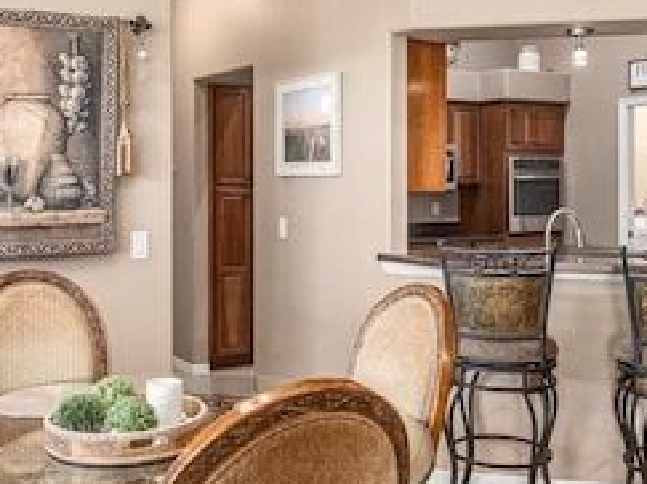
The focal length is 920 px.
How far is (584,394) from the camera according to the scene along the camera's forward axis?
4.06m

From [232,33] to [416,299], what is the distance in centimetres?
344

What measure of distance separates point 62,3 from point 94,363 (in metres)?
1.50

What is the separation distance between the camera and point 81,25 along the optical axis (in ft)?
11.8

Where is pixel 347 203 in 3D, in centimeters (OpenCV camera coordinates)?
(11, -20, 458)

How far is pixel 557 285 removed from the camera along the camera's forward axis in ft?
13.1

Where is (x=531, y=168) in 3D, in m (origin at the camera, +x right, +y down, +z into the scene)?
(1.70, -0.62, 7.59)

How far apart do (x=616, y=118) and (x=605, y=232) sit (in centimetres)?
97

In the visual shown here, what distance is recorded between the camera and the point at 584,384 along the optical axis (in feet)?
13.3

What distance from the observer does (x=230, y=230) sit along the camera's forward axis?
20.7ft

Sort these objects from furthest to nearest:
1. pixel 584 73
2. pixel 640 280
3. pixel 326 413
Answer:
pixel 584 73 > pixel 640 280 > pixel 326 413

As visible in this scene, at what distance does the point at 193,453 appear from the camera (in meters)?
1.32

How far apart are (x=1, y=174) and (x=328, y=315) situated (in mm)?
1918

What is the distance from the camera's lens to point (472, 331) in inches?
143

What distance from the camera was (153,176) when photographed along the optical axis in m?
3.86

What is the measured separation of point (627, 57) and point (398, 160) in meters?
3.79

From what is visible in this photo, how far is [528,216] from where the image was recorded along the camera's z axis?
25.2 ft

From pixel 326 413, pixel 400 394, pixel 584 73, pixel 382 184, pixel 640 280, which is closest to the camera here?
pixel 326 413

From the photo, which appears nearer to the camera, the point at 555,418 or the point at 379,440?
the point at 379,440

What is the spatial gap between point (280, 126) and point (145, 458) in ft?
10.7

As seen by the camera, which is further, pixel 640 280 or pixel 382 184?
pixel 382 184

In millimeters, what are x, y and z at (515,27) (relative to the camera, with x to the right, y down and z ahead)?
(851, -961, 4065)

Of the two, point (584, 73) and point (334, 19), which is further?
point (584, 73)
